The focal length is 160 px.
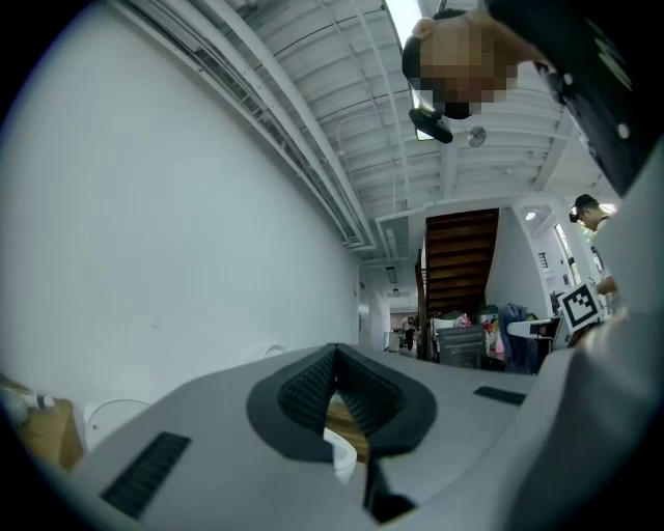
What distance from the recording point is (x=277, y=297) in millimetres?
1170

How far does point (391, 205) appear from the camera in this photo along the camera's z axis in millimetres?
2197

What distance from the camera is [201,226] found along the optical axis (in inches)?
27.63

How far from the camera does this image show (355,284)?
2970mm

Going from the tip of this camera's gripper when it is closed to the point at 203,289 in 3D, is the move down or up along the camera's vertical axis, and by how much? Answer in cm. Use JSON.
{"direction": "down", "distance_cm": 7.0}

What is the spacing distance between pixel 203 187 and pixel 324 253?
146.4 cm

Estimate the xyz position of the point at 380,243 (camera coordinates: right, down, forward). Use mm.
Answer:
(950, -450, 2953)

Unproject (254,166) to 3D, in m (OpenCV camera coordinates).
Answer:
(-0.620, -0.812, 1.074)

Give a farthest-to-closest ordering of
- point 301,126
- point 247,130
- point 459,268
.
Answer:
point 459,268, point 301,126, point 247,130

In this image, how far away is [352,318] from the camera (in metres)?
2.586

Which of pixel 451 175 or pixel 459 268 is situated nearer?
pixel 451 175

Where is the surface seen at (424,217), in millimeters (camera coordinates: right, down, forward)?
(1358, -715, 2032)

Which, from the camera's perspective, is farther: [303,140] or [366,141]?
[366,141]

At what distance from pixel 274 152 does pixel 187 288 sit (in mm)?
1410

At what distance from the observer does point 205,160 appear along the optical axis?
702 millimetres

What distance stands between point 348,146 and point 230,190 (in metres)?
1.273

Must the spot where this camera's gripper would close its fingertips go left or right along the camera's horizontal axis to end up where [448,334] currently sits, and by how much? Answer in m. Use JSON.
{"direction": "right", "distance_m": 1.239}

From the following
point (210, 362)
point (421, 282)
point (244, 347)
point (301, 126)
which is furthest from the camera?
point (421, 282)

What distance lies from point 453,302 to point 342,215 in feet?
9.422

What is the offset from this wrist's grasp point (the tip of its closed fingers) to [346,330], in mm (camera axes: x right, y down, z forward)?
(214, 916, 2157)

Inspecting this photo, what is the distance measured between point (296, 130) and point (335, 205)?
4.139ft

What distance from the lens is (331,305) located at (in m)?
1.971

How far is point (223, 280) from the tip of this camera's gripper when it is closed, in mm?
931

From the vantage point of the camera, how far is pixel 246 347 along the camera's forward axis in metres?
0.841

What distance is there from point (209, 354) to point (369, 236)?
236.1 cm

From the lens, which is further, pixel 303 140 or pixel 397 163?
pixel 397 163

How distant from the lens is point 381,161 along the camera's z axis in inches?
61.41
